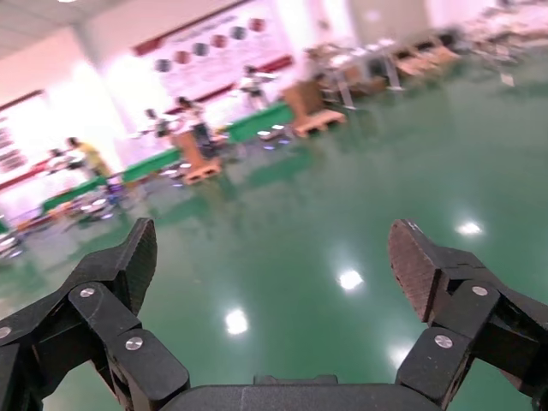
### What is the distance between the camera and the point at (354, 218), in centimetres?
About 284.2 cm.

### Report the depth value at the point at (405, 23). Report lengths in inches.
About 302.0 in.

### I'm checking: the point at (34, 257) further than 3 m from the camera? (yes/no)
Yes.

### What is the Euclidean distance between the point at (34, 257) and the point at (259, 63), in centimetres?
About 517.7 cm.

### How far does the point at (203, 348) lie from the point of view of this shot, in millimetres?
About 2002 mm.

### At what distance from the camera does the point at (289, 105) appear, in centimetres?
About 625.4 cm.

